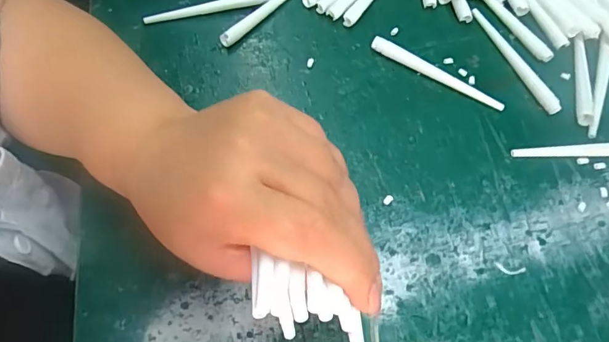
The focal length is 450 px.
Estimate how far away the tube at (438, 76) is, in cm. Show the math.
Endpoints: (371, 41), (504, 107)
Real size ≈ 12.0 cm
Size in pixels = √((504 − 371)² + (107 − 41)²) = 148 px
Distance = focal length × real size / size in pixels = 450 × 12.0 / 148 = 36.5 cm
